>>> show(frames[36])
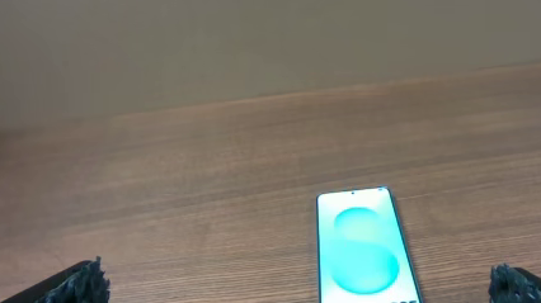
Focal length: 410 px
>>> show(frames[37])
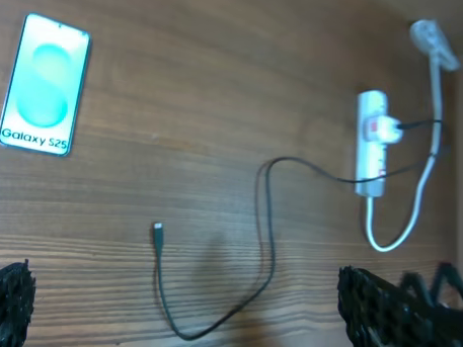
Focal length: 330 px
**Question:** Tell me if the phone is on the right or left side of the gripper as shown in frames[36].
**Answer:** right

